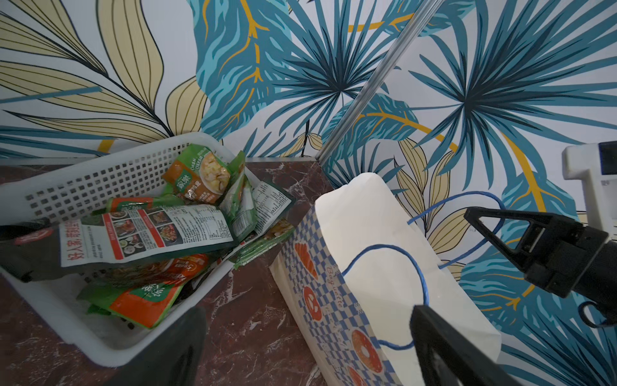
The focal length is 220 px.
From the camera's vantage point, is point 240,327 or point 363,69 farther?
point 363,69

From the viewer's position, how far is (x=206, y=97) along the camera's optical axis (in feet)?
1.627

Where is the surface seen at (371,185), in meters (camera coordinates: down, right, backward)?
(-0.012, 0.114, -0.392)

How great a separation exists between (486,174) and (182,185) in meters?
0.730

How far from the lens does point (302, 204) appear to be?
0.696 meters

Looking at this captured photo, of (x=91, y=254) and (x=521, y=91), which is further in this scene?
(x=521, y=91)

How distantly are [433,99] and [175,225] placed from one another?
2.302 ft

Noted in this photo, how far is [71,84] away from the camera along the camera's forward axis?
35.9 cm

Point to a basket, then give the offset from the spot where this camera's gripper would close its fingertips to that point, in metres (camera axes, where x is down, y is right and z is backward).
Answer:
(100, 180), offset (-0.069, -0.344, -0.261)

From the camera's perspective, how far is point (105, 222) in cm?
31.5

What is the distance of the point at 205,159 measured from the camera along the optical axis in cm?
45.8

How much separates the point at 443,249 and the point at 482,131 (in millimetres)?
321

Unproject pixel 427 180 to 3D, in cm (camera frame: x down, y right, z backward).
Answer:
(-3.2, 36.1, -65.3)

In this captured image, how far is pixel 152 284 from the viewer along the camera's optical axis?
29.9 cm

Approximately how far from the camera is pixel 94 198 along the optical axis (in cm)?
36.5

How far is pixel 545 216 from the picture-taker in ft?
0.759

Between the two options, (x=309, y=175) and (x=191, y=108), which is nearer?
(x=191, y=108)

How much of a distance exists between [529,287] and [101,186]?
91.6 centimetres
